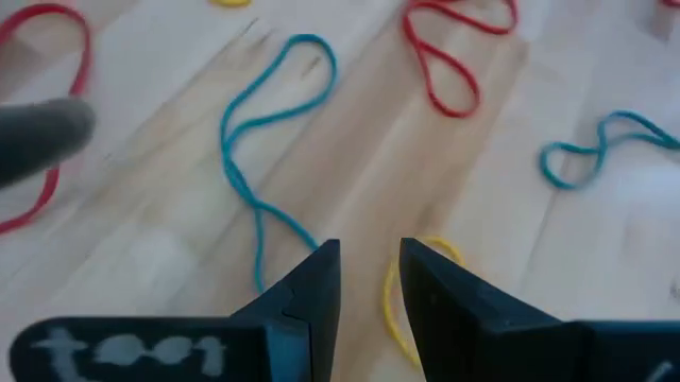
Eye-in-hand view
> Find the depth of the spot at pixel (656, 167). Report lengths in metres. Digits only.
0.202
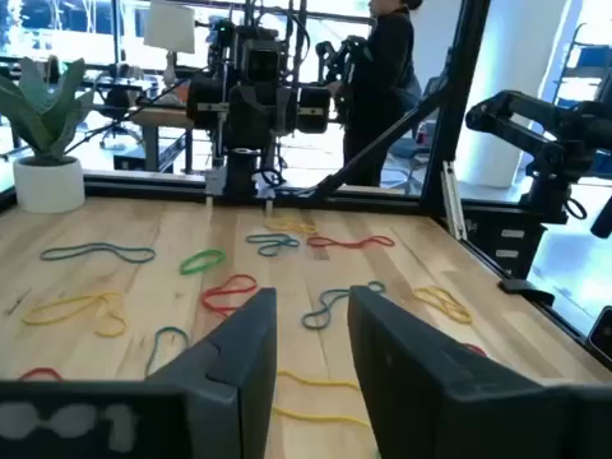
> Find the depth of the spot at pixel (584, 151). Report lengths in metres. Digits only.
0.735
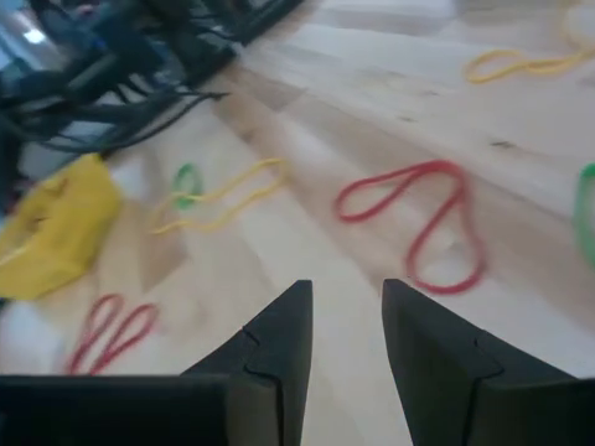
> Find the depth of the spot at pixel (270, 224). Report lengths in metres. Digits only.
0.278
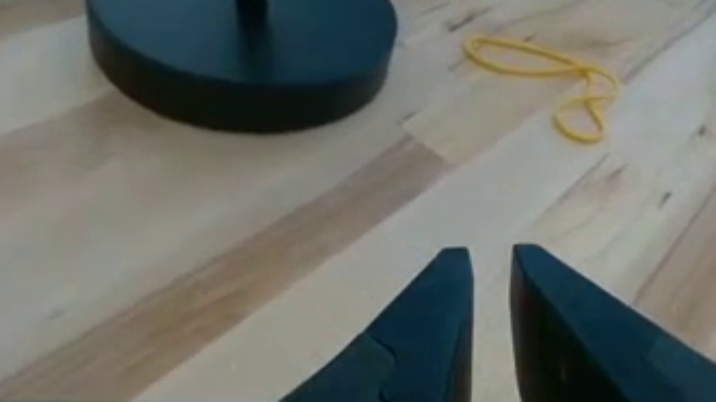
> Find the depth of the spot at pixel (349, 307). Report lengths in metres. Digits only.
0.266
